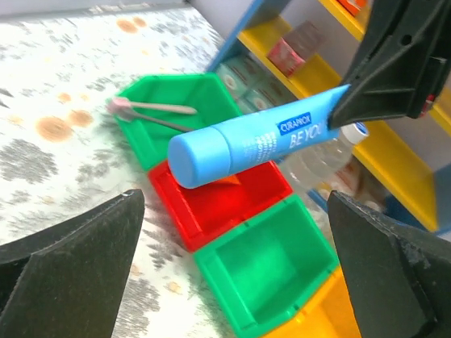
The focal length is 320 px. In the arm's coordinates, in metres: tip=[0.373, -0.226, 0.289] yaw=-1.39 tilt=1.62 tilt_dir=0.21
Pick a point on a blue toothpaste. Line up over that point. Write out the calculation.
Blue toothpaste: at (205, 156)
Spot straight below the gripper: (96, 328)
Offset right in the picture ≈ -0.017 m, after correcting for the viewing angle (in raw pixels, the point is right of the landing spot)
Offset up in the picture ≈ 0.019 m
Picture right, in the arm's axes = (cos(yaw), sin(yaw)) = (cos(-1.39), sin(-1.39)) = (0.180, -0.984)
Picture up, in the arm's axes = (-sin(yaw), cos(yaw)) = (0.984, 0.180)
Move = offset right × picture right + offset up × picture up = -0.017 × (0.180, -0.984) + 0.019 × (0.984, 0.180) = (0.016, 0.020) m
Goal = tip + move = (0.373, -0.226) + (0.016, 0.020) = (0.389, -0.206) m
Length of the move = √(0.016² + 0.020²) = 0.026 m
Already lined up (within 0.02 m)? 0.026 ≥ 0.02, so no
